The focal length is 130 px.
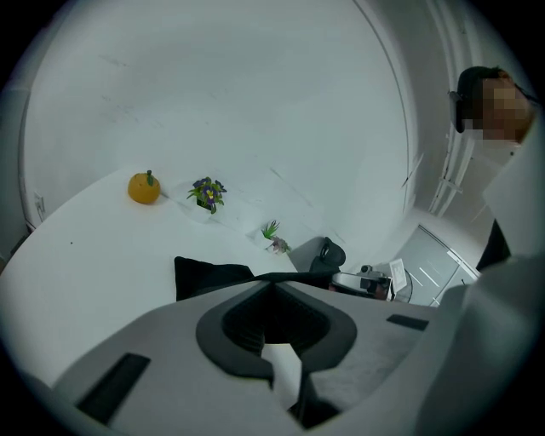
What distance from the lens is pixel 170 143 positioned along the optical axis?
309mm

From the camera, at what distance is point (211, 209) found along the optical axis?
0.40 m

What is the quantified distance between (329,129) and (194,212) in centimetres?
63.6

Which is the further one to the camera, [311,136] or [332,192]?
[332,192]

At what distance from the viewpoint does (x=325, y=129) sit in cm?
46.6

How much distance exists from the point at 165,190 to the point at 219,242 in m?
0.27

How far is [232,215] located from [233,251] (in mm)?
161

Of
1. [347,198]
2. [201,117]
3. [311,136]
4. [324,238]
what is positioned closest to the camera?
[201,117]

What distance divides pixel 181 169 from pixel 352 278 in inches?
21.56

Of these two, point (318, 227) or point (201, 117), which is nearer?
point (201, 117)

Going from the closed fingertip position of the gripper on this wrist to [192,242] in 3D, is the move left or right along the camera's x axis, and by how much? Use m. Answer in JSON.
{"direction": "left", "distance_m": 0.243}

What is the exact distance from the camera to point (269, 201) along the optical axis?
1.851 feet

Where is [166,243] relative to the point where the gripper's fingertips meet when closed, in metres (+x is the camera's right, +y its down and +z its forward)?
(-0.275, 0.012, 0.158)

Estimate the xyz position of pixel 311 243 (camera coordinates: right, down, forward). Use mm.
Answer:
(270, 175, 866)

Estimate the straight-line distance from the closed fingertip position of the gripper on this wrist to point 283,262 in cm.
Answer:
58.4

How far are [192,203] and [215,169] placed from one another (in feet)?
0.45

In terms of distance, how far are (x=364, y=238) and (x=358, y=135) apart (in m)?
1.12

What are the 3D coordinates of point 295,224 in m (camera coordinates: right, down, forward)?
(0.130, 0.035, 0.706)

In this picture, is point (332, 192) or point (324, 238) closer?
point (332, 192)

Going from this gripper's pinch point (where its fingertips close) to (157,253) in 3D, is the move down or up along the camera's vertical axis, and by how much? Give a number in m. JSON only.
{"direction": "down", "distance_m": 0.027}

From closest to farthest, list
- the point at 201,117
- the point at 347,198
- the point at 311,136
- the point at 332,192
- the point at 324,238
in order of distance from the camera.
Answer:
the point at 201,117 < the point at 311,136 < the point at 332,192 < the point at 347,198 < the point at 324,238

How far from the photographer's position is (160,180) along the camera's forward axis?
0.35 m

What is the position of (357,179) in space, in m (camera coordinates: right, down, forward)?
(0.531, -0.244, 0.704)

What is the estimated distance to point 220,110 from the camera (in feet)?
1.03

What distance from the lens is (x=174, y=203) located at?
0.40 m

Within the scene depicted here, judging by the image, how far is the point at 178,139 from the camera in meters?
0.31

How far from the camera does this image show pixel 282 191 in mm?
560
